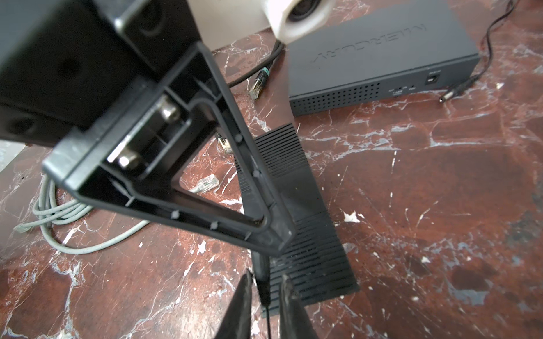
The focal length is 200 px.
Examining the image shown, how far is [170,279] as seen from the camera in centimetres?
18.8

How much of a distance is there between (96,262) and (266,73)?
0.308 metres

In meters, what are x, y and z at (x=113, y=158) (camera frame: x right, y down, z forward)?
(-0.052, -0.003, 0.062)

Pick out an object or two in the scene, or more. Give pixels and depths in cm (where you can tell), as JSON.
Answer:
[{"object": "thin black cable", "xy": [264, 292]}, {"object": "small socket", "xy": [433, 78], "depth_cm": 18.7}, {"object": "barrel plug", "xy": [449, 94], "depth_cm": 18.1}, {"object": "coiled grey cable", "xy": [59, 214]}, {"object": "switch", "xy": [383, 46], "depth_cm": 20.4}, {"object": "ribbed black panel", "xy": [302, 212], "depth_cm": 15.2}]

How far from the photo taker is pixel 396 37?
0.204m

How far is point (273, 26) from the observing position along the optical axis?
96 mm

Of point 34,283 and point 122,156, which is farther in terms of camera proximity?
point 34,283

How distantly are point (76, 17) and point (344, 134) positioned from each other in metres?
0.198

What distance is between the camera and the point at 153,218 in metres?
0.069

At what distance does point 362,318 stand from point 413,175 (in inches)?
4.32

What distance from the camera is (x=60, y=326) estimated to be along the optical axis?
202 millimetres

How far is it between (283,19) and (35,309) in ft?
1.277

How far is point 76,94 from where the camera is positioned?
5.1 cm

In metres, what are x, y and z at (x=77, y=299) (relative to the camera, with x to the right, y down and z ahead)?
(-0.219, 0.138, 0.210)

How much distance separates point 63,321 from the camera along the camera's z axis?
0.669 feet

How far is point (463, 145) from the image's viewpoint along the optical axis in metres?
0.165

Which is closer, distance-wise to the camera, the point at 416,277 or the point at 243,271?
the point at 416,277

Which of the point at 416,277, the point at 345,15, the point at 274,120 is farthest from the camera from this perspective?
the point at 345,15
